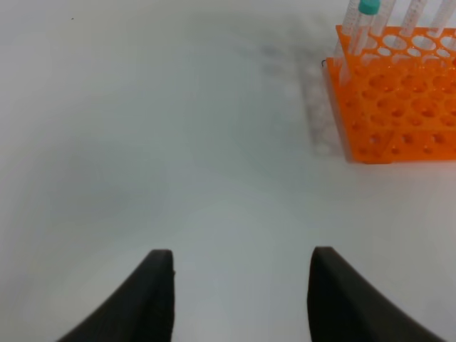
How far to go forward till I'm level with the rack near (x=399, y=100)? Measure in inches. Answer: Looks like 11 inches.
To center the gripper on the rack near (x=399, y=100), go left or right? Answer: Easy: right.
